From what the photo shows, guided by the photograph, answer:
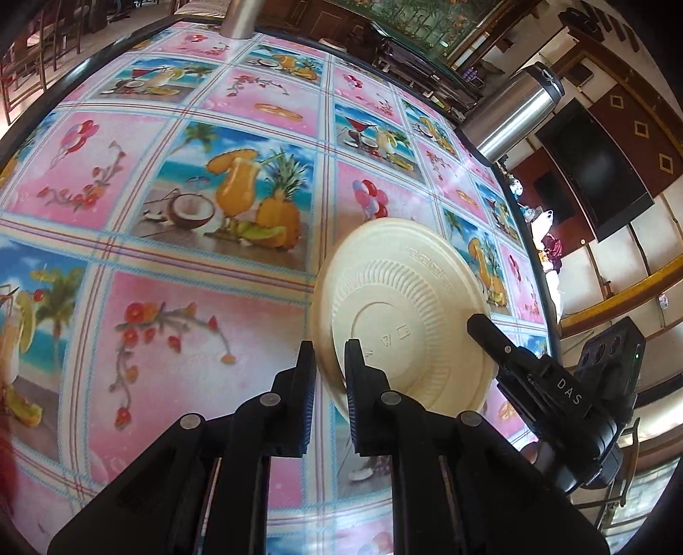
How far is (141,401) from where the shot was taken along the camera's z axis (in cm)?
10.2

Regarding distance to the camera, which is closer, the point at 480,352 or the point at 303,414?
the point at 303,414

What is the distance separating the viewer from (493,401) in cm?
21.4

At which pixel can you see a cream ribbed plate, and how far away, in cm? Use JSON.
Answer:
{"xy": [406, 308], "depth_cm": 18.8}

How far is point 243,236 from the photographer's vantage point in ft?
0.546

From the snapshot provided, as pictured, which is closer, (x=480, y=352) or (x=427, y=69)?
(x=480, y=352)

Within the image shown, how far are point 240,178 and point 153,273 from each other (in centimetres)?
9.7

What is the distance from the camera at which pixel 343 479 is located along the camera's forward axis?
0.128 m

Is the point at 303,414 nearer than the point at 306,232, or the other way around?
the point at 303,414

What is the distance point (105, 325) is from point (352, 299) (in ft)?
0.503

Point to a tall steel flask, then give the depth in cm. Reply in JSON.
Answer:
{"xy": [512, 111], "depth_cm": 36.9}

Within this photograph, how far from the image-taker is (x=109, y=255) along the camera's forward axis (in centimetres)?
11.9

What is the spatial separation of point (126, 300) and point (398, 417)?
0.146 meters

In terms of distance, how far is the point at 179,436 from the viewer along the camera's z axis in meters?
0.056

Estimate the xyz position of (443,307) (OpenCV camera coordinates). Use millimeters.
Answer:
(89, 22, 190)

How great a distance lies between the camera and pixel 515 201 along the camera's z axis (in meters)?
0.504

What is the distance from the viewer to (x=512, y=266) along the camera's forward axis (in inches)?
13.61

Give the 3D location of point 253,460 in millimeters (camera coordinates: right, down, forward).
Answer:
(-18, 44, 51)

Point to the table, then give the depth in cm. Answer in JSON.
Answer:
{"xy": [192, 299], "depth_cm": 13.7}
